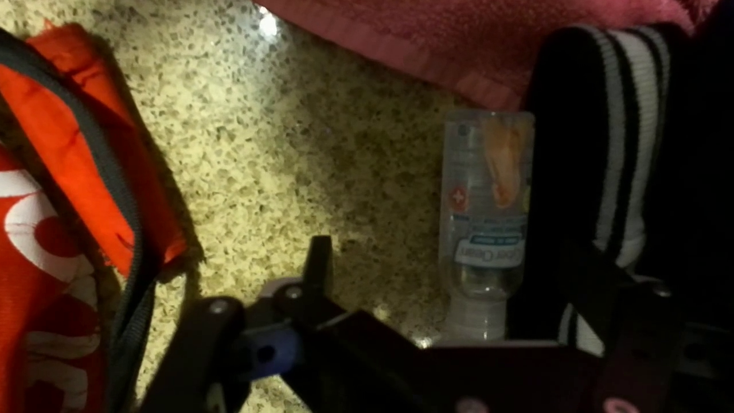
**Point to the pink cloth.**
x=435, y=45

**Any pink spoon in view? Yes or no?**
no

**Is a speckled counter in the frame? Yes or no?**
yes

